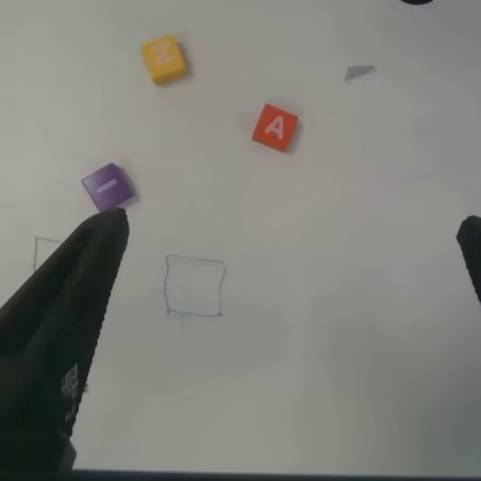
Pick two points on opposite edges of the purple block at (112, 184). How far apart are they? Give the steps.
Real size ≈ 3.3 cm
Endpoints: (90, 197), (127, 177)
Size in pixels = √((127 - 90)² + (197 - 177)²) = 42 px
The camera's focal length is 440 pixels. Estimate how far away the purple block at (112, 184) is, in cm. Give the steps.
Depth = focal length · real size / size in pixels = 440 · 3.3 / 42 = 34.6 cm
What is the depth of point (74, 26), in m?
0.36
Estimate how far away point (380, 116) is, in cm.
38.0
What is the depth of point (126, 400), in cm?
36.9
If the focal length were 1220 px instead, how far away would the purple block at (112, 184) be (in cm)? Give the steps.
Depth = focal length · real size / size in pixels = 1220 · 3.3 / 42 = 95.9 cm
